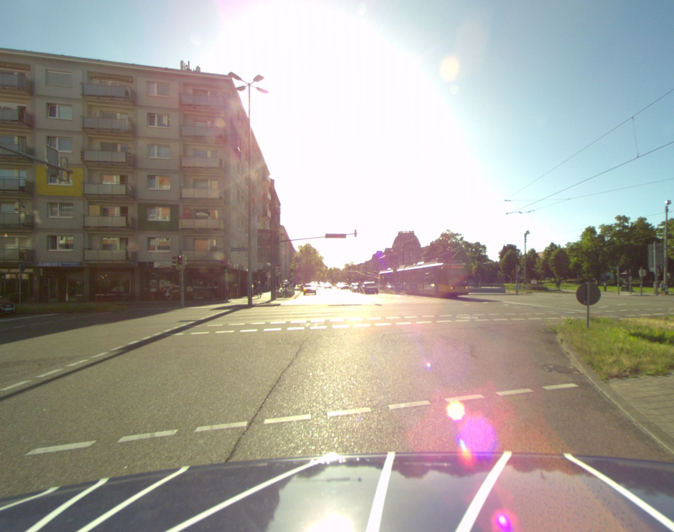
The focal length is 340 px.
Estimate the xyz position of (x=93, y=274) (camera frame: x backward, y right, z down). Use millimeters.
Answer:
(-34192, -20789, 838)

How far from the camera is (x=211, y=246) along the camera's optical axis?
3479cm

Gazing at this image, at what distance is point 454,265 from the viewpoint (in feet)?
94.9

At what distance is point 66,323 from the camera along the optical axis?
16385 millimetres

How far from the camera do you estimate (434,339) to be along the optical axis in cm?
849

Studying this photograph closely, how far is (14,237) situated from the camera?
33.9m

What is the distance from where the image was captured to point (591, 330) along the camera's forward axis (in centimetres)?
807

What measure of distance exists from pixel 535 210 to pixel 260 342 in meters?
18.5

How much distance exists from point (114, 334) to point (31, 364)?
4023 mm

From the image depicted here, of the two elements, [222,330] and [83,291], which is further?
[83,291]

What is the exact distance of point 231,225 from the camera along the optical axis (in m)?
34.7

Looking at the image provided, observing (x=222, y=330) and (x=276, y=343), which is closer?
(x=276, y=343)

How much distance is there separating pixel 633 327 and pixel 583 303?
2341 millimetres

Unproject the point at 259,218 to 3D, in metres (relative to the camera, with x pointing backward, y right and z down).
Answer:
(-52.47, -10.54, -6.70)

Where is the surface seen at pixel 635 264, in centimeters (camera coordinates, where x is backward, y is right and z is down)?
(-6714, 6710, -55)

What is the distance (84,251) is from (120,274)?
367 inches

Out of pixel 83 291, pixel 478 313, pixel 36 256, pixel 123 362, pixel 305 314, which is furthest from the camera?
pixel 83 291

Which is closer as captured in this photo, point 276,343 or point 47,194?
point 276,343

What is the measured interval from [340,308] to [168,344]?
34.9 feet

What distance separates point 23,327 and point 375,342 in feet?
49.0

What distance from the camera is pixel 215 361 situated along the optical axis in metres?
7.75

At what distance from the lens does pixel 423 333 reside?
9.42m

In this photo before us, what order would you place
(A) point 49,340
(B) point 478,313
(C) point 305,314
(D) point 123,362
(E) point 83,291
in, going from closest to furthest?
(D) point 123,362 → (A) point 49,340 → (B) point 478,313 → (C) point 305,314 → (E) point 83,291
